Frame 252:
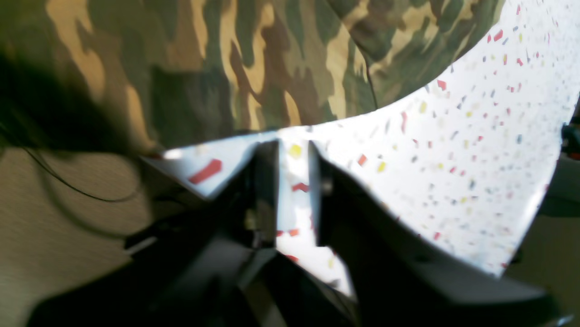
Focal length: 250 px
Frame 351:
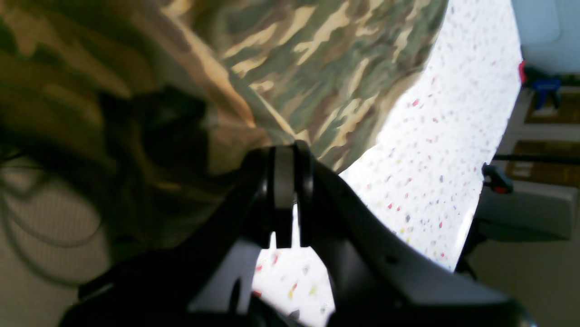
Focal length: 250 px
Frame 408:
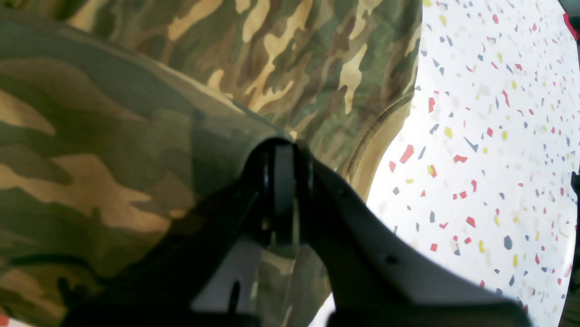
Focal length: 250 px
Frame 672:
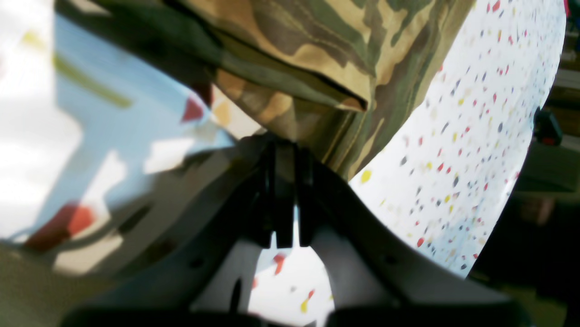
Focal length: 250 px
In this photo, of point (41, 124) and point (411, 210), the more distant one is point (411, 210).
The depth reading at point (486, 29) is 8.8 inches.
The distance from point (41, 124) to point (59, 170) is 0.5 inches.
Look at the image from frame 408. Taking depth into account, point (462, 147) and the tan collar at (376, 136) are 4.9 inches apart.
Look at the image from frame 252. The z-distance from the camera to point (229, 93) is 5.9 inches.
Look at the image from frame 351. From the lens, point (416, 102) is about 14.7 inches away.
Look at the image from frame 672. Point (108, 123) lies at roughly 3.0 inches from the camera.
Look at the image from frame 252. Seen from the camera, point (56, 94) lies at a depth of 4.4 inches.
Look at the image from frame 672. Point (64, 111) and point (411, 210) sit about 9.4 inches from each other.
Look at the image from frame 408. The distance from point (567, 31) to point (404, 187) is 19.8 inches.
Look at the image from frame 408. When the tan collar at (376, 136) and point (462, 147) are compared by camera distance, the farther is point (462, 147).
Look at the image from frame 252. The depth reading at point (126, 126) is 5.0 inches.
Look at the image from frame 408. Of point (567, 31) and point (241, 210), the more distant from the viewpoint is point (567, 31).
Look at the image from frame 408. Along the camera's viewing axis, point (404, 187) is 8.9 inches out.
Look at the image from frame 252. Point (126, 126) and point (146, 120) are 0.4 inches apart.
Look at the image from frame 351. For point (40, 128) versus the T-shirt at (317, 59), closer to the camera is point (40, 128).
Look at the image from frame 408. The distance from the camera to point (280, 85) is 7.2 inches.
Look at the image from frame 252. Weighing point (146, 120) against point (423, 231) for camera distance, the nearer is point (146, 120).
